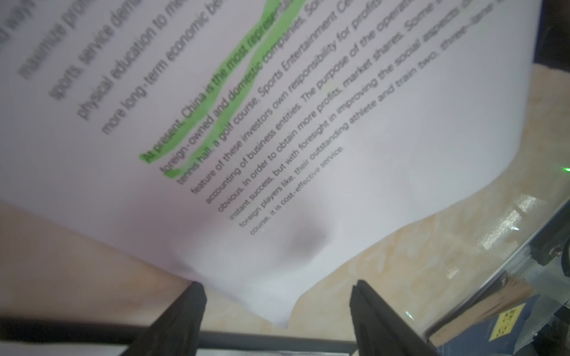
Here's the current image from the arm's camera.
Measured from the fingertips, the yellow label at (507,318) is 331 mm away.
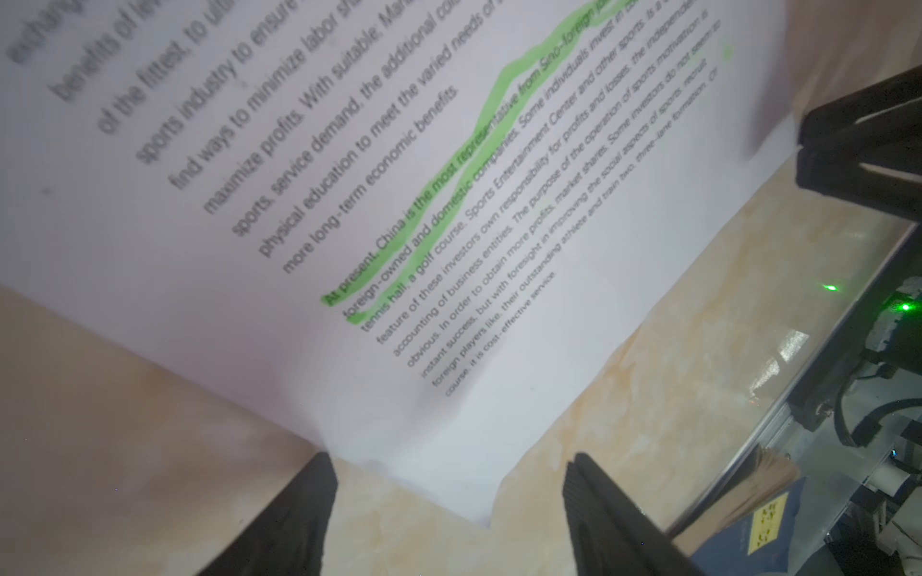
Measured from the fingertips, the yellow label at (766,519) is 330 mm away.
